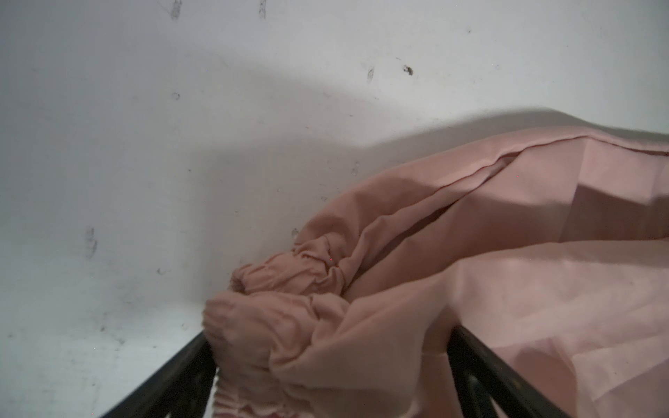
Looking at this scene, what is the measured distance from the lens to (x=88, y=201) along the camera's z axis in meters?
0.103

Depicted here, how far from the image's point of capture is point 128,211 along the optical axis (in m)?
0.106

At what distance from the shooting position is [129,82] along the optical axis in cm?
10.5

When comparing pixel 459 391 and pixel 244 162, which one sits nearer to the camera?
pixel 459 391

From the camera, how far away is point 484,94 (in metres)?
0.146

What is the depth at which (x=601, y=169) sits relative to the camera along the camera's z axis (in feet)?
0.491

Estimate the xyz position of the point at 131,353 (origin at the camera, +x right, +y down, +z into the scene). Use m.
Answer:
(-0.093, 0.065, 0.108)

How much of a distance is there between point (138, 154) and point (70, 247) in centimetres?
4.6

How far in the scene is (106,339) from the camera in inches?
4.17

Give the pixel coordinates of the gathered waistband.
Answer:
[290,278]

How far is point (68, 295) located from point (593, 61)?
0.335 m

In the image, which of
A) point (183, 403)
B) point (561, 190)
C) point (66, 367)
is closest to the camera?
point (183, 403)

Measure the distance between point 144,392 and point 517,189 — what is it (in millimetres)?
180

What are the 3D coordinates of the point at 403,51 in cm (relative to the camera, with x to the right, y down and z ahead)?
(4.0, -8.1, 13.4)

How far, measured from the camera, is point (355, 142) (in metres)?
0.128

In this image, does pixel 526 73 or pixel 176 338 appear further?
pixel 526 73

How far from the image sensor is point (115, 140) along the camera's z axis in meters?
0.104

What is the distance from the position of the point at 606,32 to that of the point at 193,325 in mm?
321
